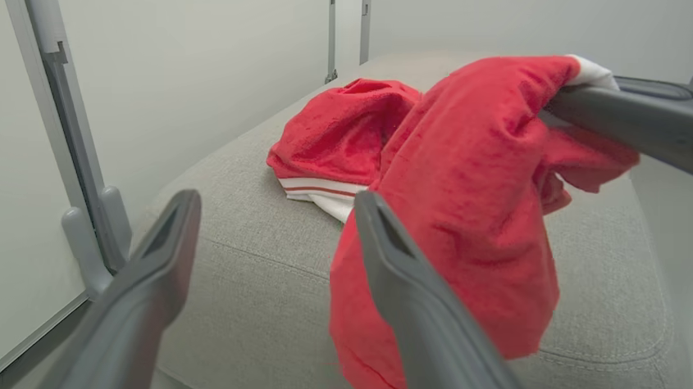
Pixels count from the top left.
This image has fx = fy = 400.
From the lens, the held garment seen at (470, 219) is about 15 centimetres away.
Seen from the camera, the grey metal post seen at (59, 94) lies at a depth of 55 centimetres.
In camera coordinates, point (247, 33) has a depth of 98 centimetres.
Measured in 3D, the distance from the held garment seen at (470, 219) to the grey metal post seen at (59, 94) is 65 centimetres.
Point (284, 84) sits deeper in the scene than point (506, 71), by 107 centimetres.
